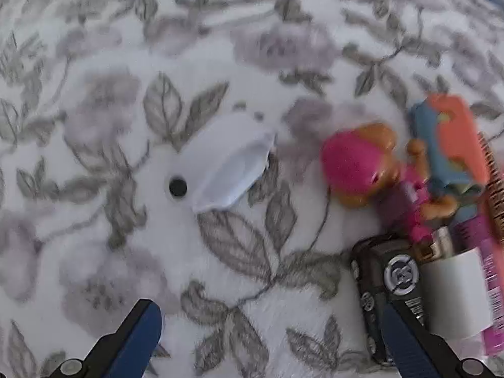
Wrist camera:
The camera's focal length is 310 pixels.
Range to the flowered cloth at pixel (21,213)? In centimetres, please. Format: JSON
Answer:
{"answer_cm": 16.2}
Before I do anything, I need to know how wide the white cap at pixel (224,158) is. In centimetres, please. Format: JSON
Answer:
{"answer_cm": 5.1}
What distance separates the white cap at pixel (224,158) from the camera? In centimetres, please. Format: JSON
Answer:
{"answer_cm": 12.9}
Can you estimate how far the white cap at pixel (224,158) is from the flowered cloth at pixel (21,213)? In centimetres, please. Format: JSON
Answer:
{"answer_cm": 15.4}
